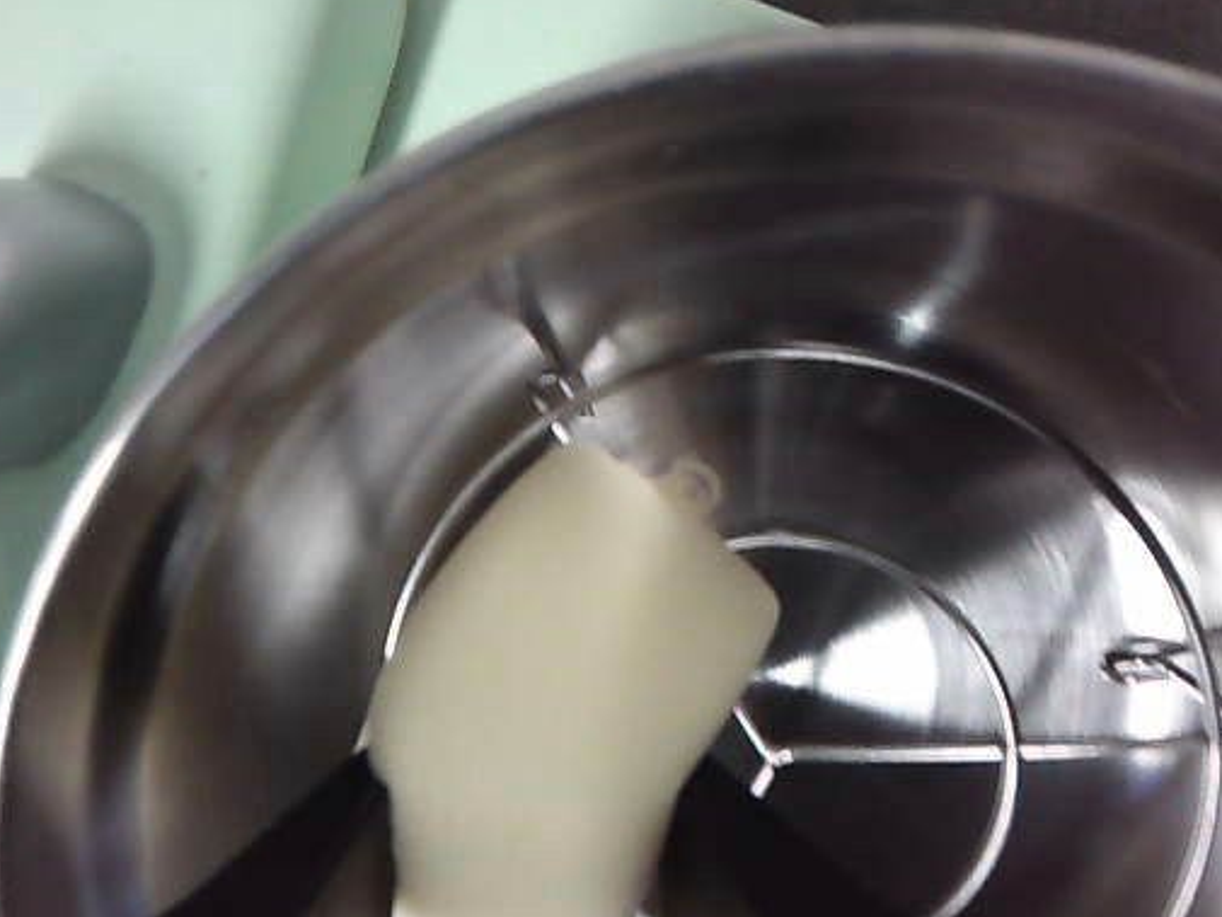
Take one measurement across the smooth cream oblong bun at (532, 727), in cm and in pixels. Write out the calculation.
Physical size ~ 3.0 cm
Edges: (393, 659), (673, 796)
Size in the image = sqrt((673 - 393)**2 + (796 - 659)**2) = 312 px
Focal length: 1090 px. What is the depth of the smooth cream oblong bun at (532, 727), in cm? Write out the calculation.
Distance from the camera = focal length * physical size / size in the image = 1090 * 3.0 / 312 = 10.5 cm
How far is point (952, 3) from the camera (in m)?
0.20
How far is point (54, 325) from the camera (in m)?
0.13
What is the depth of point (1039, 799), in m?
0.16
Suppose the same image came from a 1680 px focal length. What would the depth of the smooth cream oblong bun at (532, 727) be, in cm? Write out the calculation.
Distance from the camera = focal length * physical size / size in the image = 1680 * 3.0 / 312 = 16.2 cm
